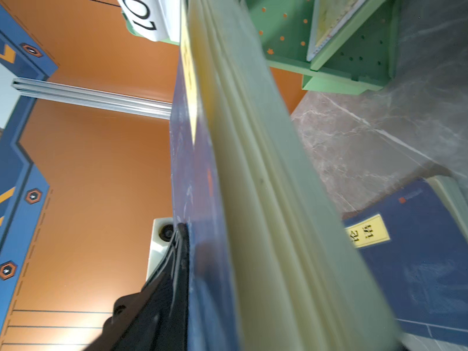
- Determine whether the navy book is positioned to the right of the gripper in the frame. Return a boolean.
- True
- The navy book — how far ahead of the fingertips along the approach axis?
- Roughly 7.7 cm.
